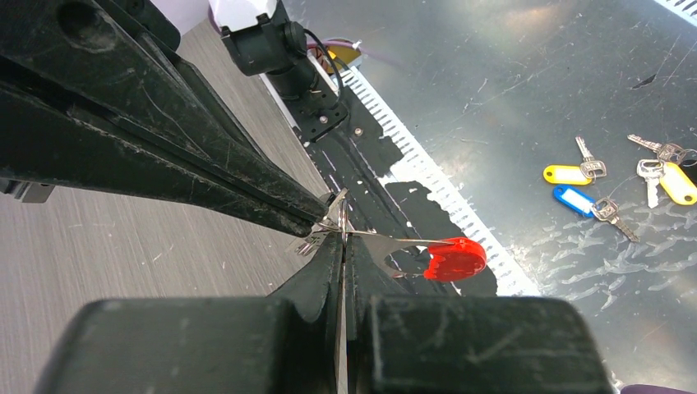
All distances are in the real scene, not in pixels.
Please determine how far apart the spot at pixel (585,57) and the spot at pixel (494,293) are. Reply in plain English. Straight line: 31 centimetres.
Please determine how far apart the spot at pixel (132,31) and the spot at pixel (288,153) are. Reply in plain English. Straight line: 41 centimetres.
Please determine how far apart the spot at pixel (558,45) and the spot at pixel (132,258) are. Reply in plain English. Straight line: 66 centimetres.
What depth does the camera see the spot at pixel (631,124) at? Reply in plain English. I'd say 39 centimetres.
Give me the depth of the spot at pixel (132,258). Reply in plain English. I'd estimate 52 centimetres.
